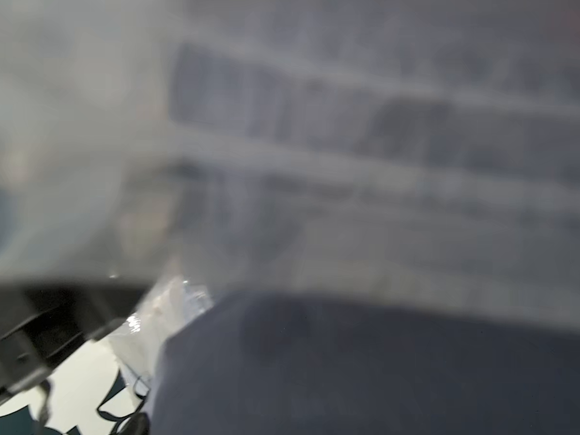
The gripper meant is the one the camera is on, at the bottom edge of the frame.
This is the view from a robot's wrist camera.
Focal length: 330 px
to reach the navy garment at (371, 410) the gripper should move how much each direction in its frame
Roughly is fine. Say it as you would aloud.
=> right: thirty-two millimetres, then up: eleven millimetres, then back: three millimetres
